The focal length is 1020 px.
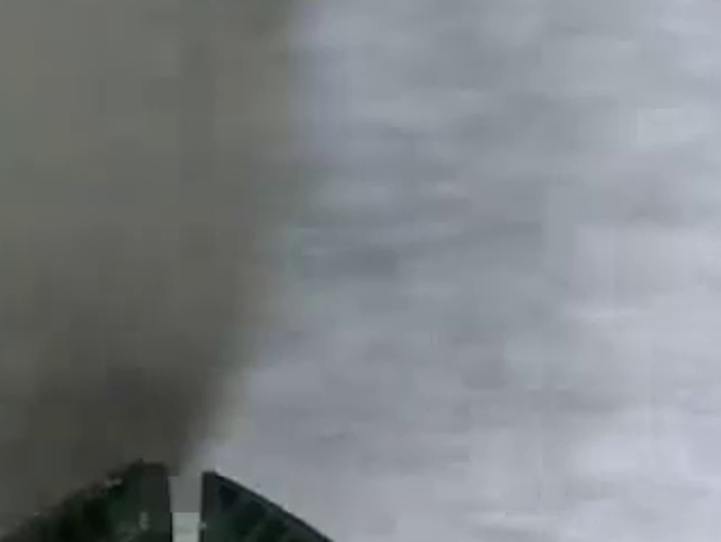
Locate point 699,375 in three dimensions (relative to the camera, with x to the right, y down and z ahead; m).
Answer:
(0.060, 0.019, 0.190)

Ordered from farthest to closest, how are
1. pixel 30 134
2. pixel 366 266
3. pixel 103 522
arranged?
pixel 366 266 → pixel 30 134 → pixel 103 522

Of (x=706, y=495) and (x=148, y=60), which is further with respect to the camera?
(x=706, y=495)

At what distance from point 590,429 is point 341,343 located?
0.05 meters

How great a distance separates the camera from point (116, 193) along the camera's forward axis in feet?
0.47

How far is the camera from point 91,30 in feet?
0.45

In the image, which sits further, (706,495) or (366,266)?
(706,495)

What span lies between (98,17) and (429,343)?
7.3 cm

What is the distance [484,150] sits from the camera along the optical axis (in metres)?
0.17

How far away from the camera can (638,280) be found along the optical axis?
182 millimetres

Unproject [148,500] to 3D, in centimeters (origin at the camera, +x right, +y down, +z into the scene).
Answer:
(-2.5, 2.7, 11.8)

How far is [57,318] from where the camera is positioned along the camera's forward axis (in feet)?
0.47

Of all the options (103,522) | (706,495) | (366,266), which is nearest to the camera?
(103,522)

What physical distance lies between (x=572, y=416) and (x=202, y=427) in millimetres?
66

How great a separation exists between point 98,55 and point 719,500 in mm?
137

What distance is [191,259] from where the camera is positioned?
0.489 ft

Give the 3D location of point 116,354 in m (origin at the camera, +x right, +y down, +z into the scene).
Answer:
(-0.036, 0.012, 0.147)

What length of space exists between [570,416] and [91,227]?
3.50 inches

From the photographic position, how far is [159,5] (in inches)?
5.52

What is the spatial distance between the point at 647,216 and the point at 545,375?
3.2 centimetres

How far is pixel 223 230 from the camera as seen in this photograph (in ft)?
0.49

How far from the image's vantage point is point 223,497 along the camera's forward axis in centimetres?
12.1
